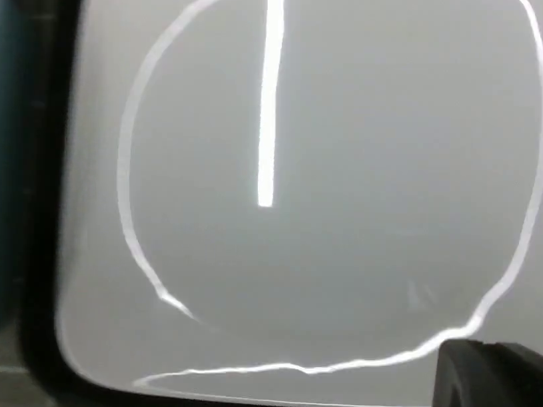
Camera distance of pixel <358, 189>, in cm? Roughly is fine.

28 cm

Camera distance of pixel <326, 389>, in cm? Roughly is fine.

27 cm

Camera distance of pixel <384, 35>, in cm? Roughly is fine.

29 cm

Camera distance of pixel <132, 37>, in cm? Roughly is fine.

30 cm

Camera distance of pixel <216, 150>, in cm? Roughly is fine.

30 cm

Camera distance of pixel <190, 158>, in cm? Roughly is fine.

30 cm

